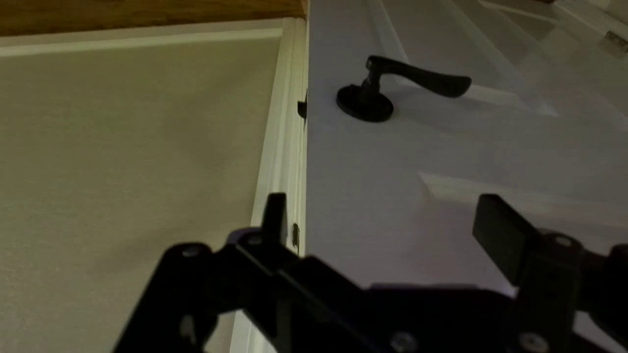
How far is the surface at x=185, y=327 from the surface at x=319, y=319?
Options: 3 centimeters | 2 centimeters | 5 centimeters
3 centimeters

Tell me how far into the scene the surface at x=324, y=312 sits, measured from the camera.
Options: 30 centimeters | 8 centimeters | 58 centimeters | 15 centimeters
8 centimeters

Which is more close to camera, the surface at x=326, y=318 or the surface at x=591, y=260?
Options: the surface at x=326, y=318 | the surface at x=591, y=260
the surface at x=326, y=318

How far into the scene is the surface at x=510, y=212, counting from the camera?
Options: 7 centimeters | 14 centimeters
14 centimeters

